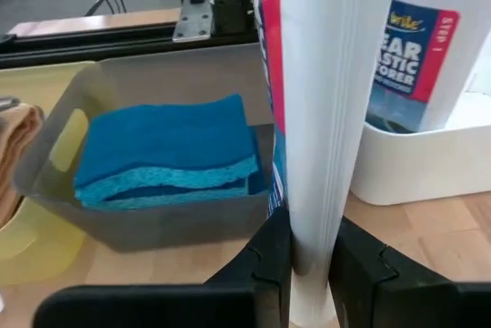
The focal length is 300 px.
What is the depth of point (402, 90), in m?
0.163
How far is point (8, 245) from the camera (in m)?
0.161
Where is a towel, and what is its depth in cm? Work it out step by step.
Location: (170, 154)
Edges: (79, 164), (256, 142)
Size in pixels = √((256 - 79)² + (164 - 142)²) = 178 px
Physical size ≈ 10.6 cm
Depth = focal length · physical size / size in pixels = 300 · 10.6 / 178 = 17.9 cm
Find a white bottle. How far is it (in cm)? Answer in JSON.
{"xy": [436, 28], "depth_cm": 13.3}
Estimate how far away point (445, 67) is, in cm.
14.5
